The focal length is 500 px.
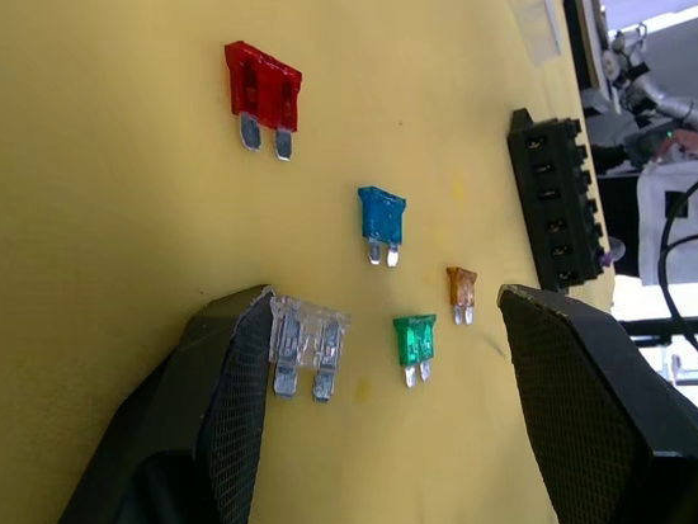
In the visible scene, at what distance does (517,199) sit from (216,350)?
0.236m

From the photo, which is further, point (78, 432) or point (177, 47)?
point (177, 47)

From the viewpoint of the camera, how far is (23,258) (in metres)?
0.063

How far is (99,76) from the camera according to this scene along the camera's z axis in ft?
0.249

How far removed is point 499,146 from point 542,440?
20.3 centimetres

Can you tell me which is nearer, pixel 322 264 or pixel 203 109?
pixel 203 109

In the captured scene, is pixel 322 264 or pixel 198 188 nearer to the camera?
pixel 198 188

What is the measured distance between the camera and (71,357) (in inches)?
2.60

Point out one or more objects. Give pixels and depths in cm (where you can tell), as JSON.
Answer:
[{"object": "green fuse", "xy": [414, 336], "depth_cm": 14.0}, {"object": "red fuse", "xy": [263, 89], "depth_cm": 10.2}, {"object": "blue fuse", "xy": [381, 217], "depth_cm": 13.6}, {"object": "clear fuse", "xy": [306, 336]}, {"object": "amber fuse", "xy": [461, 289], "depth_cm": 17.6}]

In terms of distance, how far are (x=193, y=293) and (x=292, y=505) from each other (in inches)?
1.72

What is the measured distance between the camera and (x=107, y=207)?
0.074m

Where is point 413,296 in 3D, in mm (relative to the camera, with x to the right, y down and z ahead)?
(19, 10, 150)

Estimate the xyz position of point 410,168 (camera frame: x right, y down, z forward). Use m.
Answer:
(0.020, -0.031, 0.163)

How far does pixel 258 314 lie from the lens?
0.263ft

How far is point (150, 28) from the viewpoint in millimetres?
85

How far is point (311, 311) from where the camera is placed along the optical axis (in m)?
0.107

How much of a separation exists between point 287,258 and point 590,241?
22.3 centimetres

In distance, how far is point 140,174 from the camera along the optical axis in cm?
7.9
